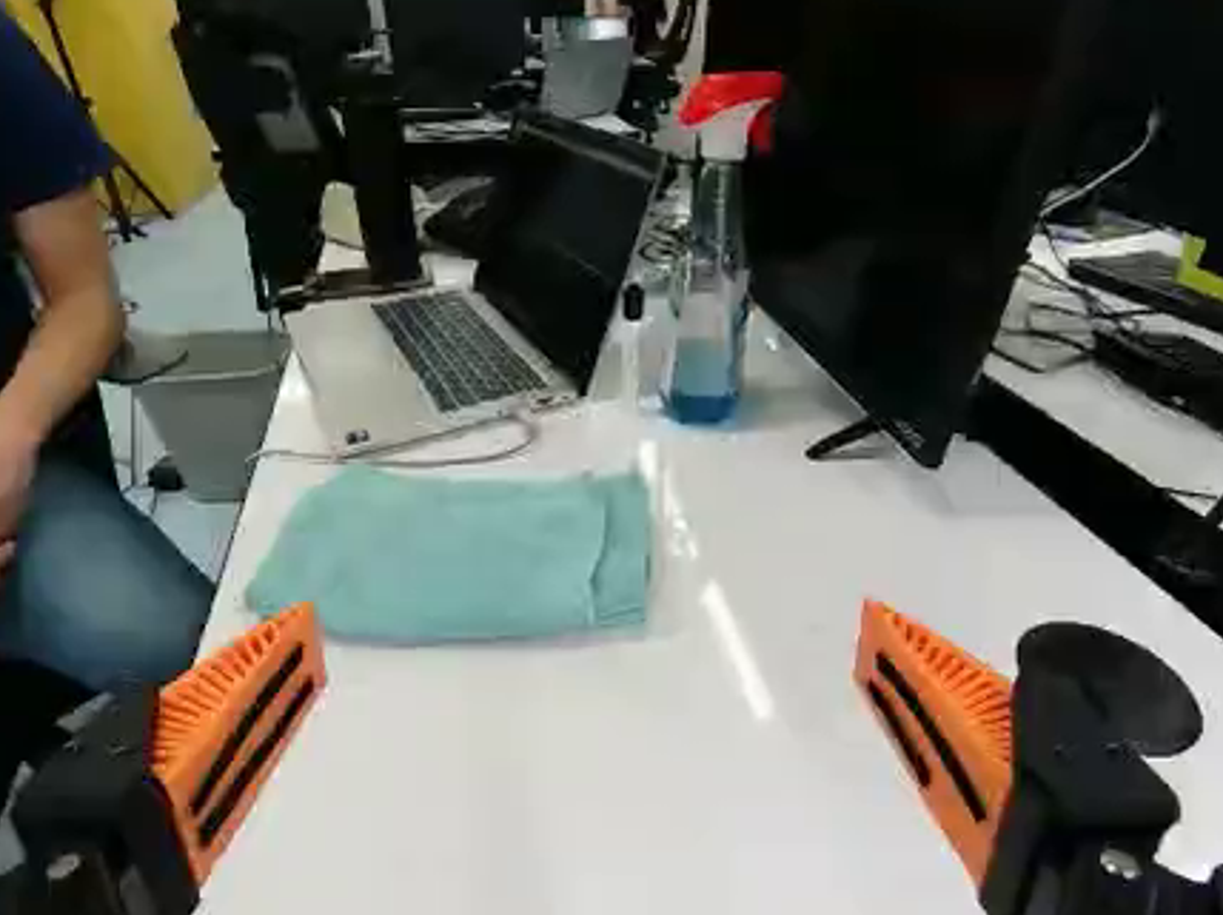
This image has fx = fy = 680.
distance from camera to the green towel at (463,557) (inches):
16.8
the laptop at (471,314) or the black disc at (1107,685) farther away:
laptop
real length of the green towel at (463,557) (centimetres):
24.0
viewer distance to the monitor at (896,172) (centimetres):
46.8
